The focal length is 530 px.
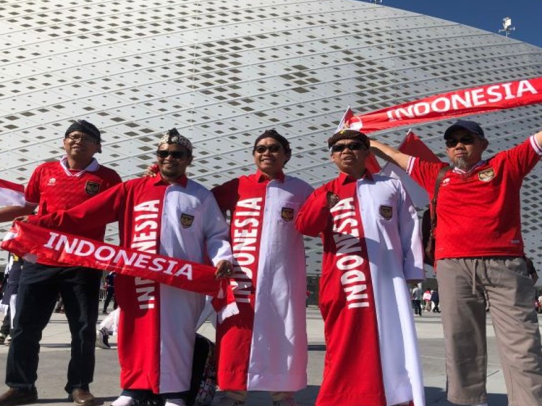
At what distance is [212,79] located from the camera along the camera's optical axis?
25.9m

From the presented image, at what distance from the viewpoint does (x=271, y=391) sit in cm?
250

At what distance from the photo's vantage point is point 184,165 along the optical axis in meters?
2.78

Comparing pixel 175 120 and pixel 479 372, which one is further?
pixel 175 120

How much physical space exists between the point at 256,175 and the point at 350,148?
0.50 meters

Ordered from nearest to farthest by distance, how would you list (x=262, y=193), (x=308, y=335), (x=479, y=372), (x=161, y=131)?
(x=479, y=372), (x=262, y=193), (x=308, y=335), (x=161, y=131)

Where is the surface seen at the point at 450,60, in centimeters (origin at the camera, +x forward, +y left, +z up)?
(2969, -1011, 800)

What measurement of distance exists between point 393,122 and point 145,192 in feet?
4.76

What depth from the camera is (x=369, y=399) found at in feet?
7.65

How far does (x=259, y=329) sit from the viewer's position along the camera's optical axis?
2.57m

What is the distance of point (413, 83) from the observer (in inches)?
1105

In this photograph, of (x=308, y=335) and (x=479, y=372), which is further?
(x=308, y=335)

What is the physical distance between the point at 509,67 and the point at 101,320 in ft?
95.6

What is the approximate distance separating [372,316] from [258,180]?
2.94 ft

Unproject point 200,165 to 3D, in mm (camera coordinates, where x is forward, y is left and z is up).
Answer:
(24503, 3210, 1706)

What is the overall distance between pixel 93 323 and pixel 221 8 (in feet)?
91.1

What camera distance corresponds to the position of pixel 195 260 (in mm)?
2700

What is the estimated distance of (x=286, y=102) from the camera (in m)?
26.0

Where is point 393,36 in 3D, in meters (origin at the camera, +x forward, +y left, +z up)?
(29.55, -6.84, 9.32)

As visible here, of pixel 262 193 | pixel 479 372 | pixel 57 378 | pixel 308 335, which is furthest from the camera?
pixel 308 335

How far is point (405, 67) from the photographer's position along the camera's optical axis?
2846cm

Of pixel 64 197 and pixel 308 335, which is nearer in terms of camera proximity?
pixel 64 197

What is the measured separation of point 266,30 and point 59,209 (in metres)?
26.5
